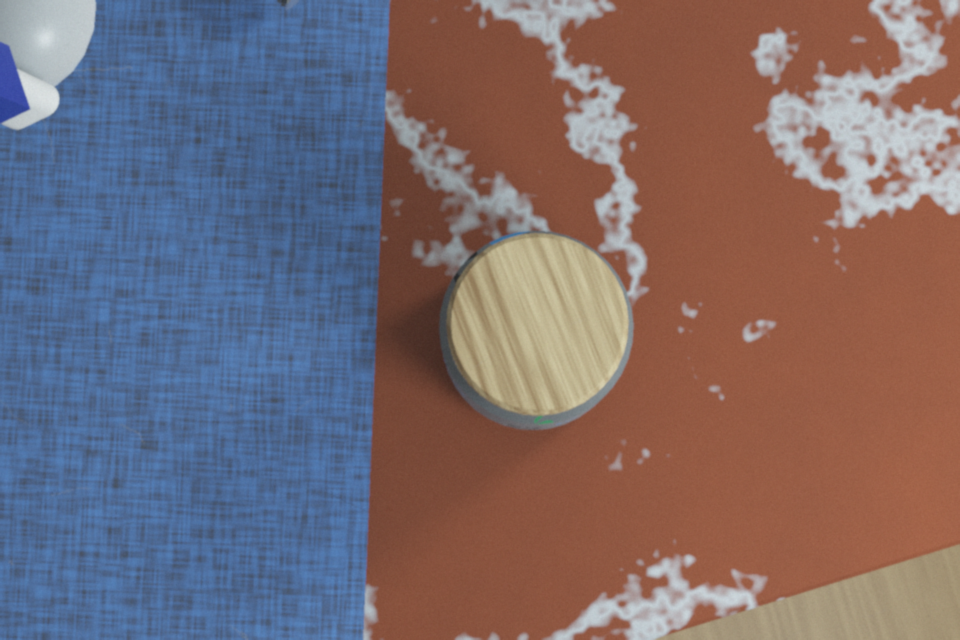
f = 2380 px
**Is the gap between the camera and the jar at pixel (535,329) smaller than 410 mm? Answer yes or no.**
No

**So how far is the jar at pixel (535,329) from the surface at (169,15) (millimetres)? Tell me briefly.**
Best guess: 239 mm.

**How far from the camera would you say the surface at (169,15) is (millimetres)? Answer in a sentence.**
I'd say 1063 mm.

